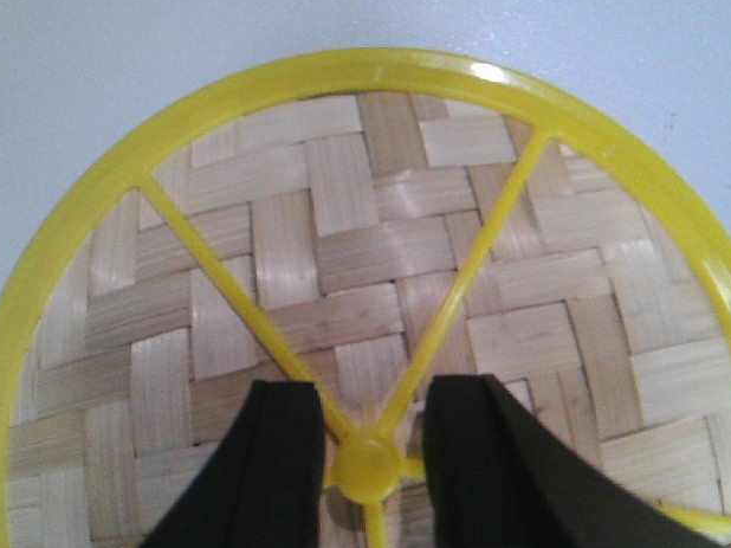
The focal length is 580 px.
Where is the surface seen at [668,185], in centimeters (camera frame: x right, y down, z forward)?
(8.1, -2.4, 15.6)

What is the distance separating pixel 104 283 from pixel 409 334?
7.8cm

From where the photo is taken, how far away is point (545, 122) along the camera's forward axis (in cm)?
15.5

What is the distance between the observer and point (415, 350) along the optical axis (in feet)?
0.438

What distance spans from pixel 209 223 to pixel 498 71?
0.289ft

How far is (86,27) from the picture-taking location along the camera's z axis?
0.314 metres

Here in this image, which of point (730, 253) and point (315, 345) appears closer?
point (315, 345)

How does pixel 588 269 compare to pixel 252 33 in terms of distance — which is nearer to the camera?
pixel 588 269

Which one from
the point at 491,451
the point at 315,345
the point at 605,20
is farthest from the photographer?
the point at 605,20

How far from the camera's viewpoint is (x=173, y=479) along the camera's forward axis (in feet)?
0.437

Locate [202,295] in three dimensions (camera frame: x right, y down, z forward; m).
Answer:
(-0.039, 0.005, 0.141)

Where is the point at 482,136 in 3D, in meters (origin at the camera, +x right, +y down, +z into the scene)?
(0.031, -0.036, 0.154)

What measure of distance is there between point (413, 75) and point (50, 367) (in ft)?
0.394

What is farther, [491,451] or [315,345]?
[315,345]

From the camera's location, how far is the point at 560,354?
0.137m

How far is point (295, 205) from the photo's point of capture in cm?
14.6

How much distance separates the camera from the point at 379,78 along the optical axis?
15.9 centimetres

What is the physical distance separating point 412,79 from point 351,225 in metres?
0.047

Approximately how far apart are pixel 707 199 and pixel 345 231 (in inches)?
9.17

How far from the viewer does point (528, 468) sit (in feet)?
0.266

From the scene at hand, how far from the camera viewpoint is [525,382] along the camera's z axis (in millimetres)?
134

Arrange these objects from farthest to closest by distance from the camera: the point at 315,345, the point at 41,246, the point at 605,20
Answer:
the point at 605,20 > the point at 41,246 > the point at 315,345

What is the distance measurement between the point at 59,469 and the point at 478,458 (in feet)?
0.339
